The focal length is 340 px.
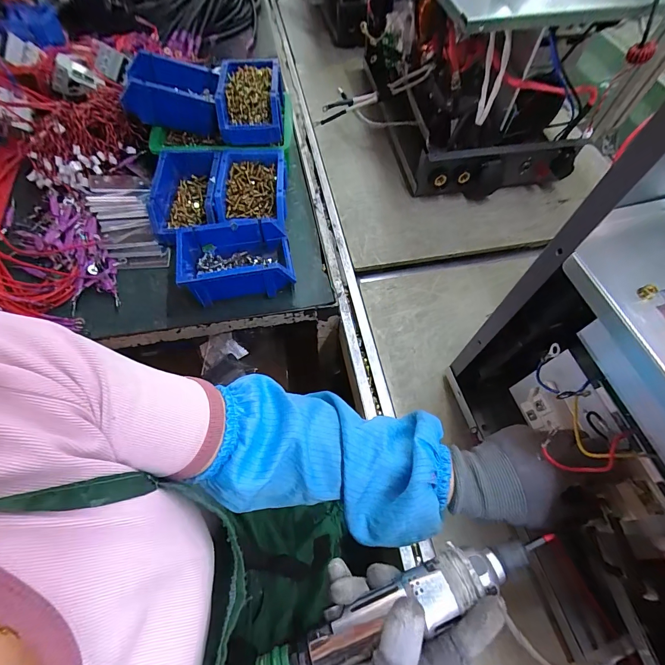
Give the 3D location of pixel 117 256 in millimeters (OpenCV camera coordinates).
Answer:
(-346, -121, 542)

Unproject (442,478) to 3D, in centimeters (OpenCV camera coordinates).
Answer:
(9.5, 12.6, 29.2)

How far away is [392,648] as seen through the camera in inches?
8.17

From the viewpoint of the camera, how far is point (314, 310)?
52.8 centimetres

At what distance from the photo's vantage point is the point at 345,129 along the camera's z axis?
723mm

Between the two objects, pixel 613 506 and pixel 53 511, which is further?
pixel 613 506

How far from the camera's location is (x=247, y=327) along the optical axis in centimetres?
53.3

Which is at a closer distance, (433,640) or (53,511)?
(53,511)

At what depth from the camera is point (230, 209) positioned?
1.828 feet

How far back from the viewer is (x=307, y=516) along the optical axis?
20.48 inches

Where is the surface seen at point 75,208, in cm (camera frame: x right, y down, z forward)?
(-43.4, -20.8, 56.9)

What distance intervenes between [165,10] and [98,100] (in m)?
0.404

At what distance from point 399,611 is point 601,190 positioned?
0.962 ft

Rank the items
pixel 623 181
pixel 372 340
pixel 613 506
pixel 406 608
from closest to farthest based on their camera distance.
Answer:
pixel 623 181 → pixel 406 608 → pixel 613 506 → pixel 372 340

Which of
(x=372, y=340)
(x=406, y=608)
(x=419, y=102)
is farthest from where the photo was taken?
(x=419, y=102)

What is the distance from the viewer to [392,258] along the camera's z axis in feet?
1.988

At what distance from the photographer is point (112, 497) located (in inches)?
7.62

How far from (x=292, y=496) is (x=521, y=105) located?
727 millimetres

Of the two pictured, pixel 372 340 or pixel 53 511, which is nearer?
pixel 53 511

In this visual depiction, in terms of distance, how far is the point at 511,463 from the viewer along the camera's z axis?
289 mm

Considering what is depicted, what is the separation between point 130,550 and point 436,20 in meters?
0.801

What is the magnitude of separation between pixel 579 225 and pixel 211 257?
1.563 ft

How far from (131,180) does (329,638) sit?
27.80 inches
